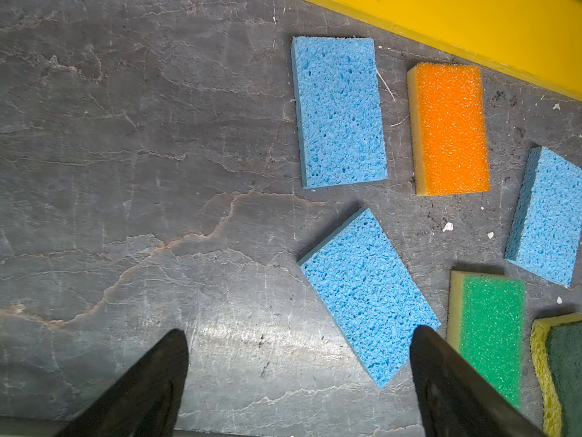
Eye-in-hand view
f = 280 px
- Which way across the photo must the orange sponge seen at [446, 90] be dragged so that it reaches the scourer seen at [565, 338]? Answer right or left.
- Right
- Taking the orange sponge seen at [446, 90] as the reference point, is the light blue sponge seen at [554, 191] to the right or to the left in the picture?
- Right
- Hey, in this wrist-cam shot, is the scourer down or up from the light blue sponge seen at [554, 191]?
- Down
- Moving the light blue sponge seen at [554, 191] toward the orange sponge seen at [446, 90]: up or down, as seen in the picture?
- Up
